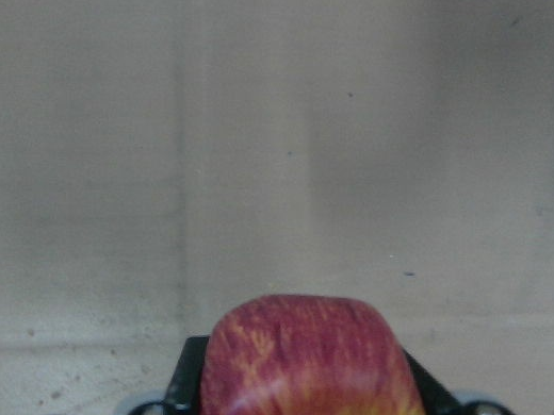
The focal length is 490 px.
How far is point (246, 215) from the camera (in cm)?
28.3
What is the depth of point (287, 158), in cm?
28.2
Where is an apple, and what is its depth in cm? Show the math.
Pixel: (302, 366)
Opposite edges: (204, 367), (408, 367)
Size in the image = 408 - 204 = 204 px
Real size: about 5.0 cm
Depth = focal length * real size / size in the image = 490 * 5.0 / 204 = 12.0 cm
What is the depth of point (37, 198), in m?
0.273
